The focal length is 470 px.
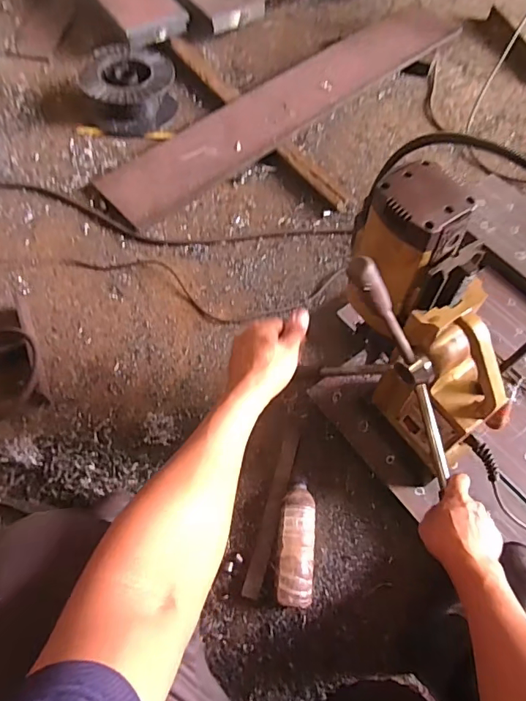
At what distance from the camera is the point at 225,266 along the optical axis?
1222mm

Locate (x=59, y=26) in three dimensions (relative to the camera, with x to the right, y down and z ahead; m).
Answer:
(-0.699, -1.124, 1.784)

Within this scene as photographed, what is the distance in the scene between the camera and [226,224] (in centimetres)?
130.2

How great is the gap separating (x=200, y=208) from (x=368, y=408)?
2.427 ft

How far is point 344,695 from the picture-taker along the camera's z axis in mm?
571

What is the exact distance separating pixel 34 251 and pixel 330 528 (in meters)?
0.988

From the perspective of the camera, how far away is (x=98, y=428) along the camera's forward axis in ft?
3.260

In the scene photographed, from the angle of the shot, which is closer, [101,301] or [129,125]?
[101,301]

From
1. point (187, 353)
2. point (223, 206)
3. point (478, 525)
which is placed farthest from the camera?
point (223, 206)

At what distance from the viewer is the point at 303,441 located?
0.961m

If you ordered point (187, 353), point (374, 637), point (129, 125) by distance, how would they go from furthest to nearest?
point (129, 125), point (187, 353), point (374, 637)

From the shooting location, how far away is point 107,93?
4.667ft

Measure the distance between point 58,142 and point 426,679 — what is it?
63.61 inches

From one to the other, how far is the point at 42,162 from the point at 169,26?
64.2 centimetres

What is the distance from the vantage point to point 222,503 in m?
0.409

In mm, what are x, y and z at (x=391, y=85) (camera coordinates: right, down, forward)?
(430, -861, 1577)

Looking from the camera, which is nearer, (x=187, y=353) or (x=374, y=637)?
(x=374, y=637)

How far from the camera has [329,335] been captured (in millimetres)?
1070

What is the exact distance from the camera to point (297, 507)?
0.851 meters

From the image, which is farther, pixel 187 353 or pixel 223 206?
pixel 223 206

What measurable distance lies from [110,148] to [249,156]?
16.12 inches

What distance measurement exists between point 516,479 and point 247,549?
53.8cm

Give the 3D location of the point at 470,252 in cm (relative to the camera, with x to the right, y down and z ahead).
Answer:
(25.4, -11.7, 56.4)
